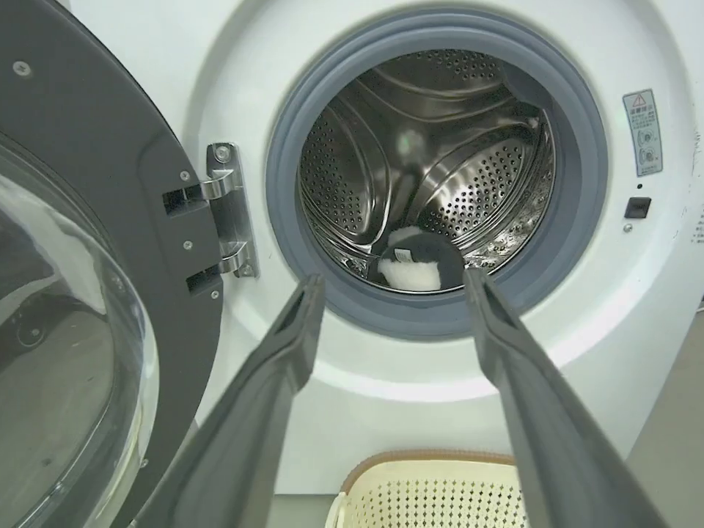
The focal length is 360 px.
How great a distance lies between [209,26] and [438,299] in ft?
1.241

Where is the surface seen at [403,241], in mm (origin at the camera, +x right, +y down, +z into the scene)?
(79, -35, 556)

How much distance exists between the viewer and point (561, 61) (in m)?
0.282

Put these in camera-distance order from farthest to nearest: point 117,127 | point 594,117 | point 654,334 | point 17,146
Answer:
point 654,334, point 594,117, point 117,127, point 17,146

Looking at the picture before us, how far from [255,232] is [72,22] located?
0.698ft

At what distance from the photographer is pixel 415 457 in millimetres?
476

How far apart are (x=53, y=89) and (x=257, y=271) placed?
8.94 inches

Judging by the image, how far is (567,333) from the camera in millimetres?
405

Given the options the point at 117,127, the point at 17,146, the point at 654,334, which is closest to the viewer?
the point at 17,146

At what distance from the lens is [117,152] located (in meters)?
0.257

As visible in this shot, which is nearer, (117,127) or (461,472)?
(117,127)

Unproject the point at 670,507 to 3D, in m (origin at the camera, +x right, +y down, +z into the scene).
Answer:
(0.493, 0.383, 0.496)

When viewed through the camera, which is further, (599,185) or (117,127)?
(599,185)

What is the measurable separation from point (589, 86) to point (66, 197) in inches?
16.22

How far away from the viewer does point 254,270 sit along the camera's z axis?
0.403m

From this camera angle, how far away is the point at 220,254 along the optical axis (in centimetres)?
34.7

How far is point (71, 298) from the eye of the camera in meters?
0.256

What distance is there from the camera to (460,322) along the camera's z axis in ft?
1.371

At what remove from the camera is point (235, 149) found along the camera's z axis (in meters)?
0.346

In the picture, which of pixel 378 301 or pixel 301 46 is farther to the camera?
pixel 378 301

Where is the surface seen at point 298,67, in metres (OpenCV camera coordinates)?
(-0.047, -0.171, 0.312)

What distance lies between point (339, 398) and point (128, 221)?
1.012 ft

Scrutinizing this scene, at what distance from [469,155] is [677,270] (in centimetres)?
33.4
